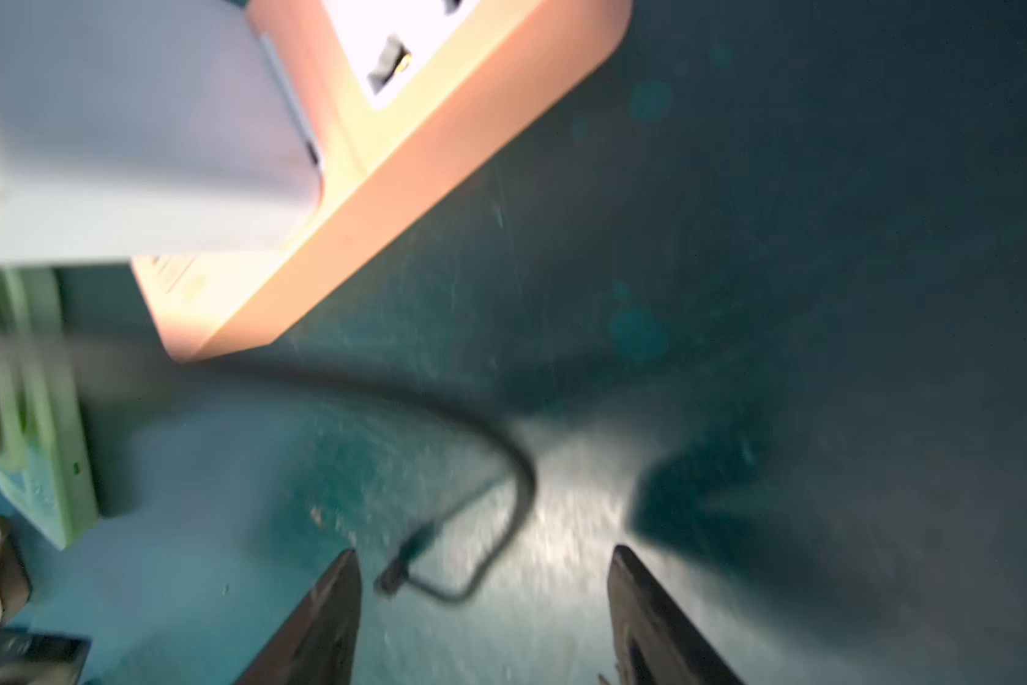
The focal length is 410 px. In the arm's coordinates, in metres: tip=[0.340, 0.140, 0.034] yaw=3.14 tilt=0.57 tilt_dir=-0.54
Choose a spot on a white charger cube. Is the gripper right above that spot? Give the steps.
White charger cube: at (101, 131)
Going straight down, the gripper lands at: (522, 520)
Gap right in the picture ≈ -0.038 m
Gap up in the picture ≈ 0.084 m
Picture right, in the arm's axes = (cos(yaw), sin(yaw)) = (cos(3.14), sin(3.14)) = (-1.000, 0.002)
Picture up, in the arm's axes = (-sin(yaw), cos(yaw)) = (-0.002, -1.000)
Move = gap right × picture right + gap up × picture up = -0.038 × (-1.000, 0.002) + 0.084 × (-0.002, -1.000) = (0.038, -0.084) m
Goal = tip + move = (0.340, 0.140) + (0.038, -0.084) = (0.378, 0.056) m
Distance to move = √(0.038² + (-0.084)²) = 0.092 m
Lined up (within 0.02 m)? 0.092 ≥ 0.02, so no
